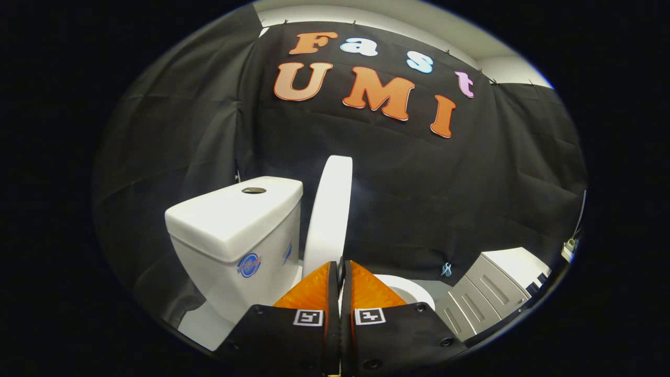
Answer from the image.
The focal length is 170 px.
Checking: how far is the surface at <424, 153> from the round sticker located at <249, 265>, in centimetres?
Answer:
About 106.5 cm
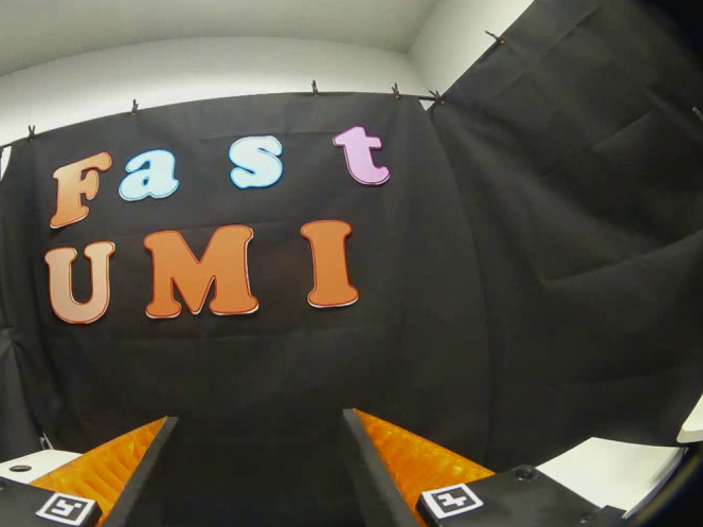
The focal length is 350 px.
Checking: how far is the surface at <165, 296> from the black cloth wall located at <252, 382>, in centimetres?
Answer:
About 45.7 cm
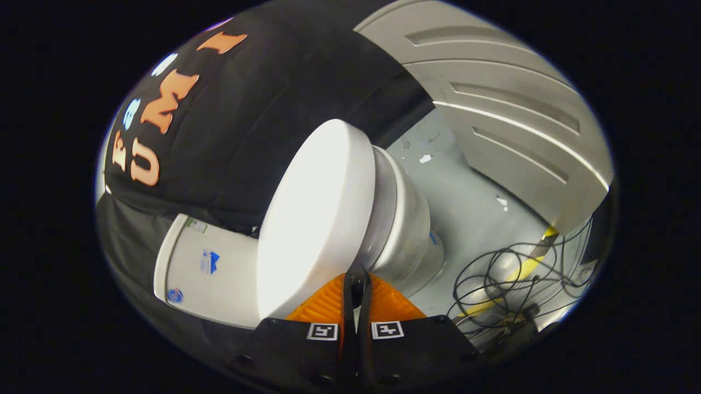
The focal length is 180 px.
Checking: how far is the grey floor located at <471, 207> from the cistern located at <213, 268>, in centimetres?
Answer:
About 80.2 cm
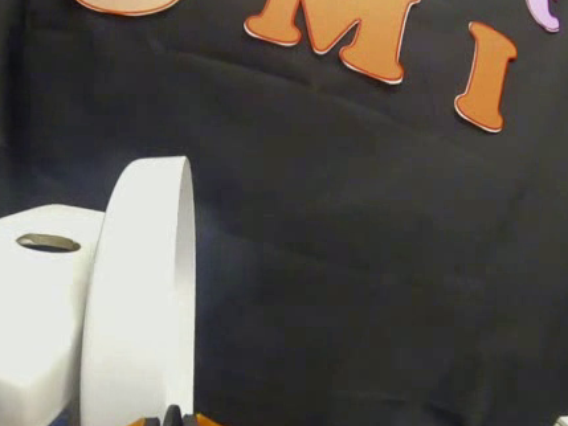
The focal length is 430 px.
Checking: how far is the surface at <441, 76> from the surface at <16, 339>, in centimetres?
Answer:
About 113.9 cm
